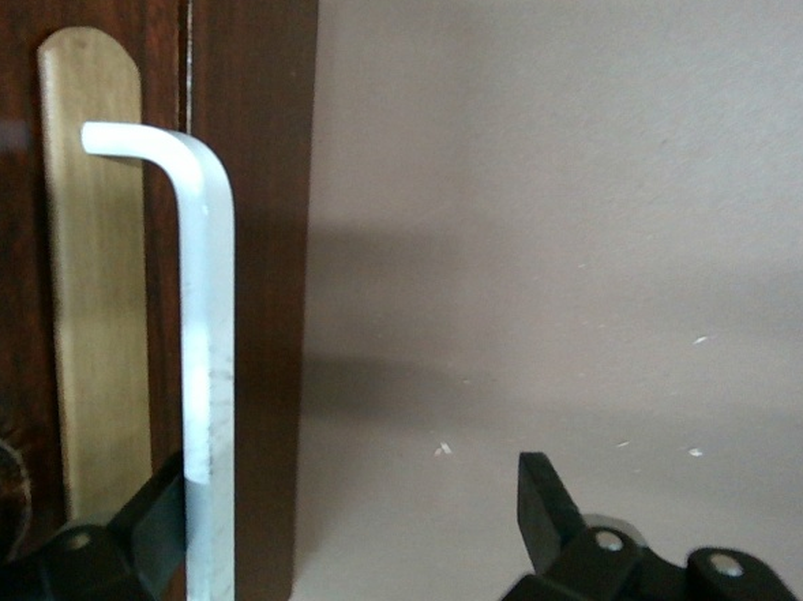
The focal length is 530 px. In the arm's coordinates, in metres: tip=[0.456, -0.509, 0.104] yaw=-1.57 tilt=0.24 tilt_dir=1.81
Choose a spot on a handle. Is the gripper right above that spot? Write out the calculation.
Handle: pixel (202, 186)
Spot straight below the gripper: (426, 368)
Gap right in the picture ≈ -0.022 m
Gap up in the picture ≈ 0.089 m
Picture right, in the arm's axes = (cos(yaw), sin(yaw)) = (cos(-1.57), sin(-1.57)) = (0.001, -1.000)
Picture up, in the arm's axes = (-sin(yaw), cos(yaw)) = (1.000, 0.001)
Move = gap right × picture right + gap up × picture up = -0.022 × (0.001, -1.000) + 0.089 × (1.000, 0.001) = (0.089, 0.022) m
New position = tip + move = (0.456, -0.509) + (0.089, 0.022) = (0.545, -0.487) m
Distance to move = √(0.089² + 0.022²) = 0.092 m
Lined up (within 0.02 m)? 0.092 ≥ 0.02, so no
